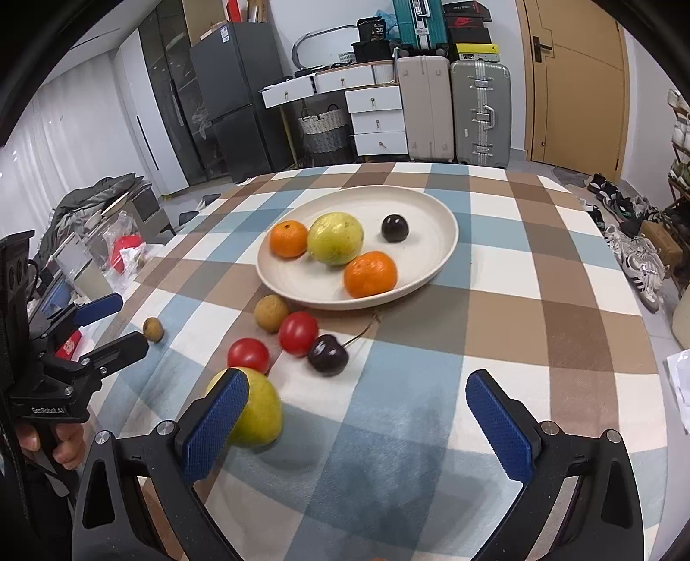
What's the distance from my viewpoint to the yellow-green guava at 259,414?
Around 0.134 metres.

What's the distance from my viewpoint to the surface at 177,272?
Around 0.348 metres.

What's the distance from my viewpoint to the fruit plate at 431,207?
Around 0.292 metres.

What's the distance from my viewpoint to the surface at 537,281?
Around 0.216 metres.

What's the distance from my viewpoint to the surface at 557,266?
Around 0.223 metres.

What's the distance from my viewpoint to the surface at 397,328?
Around 0.211 metres.

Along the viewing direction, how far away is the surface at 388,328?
Around 0.212 metres.

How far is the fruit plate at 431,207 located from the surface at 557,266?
Around 0.162 metres.

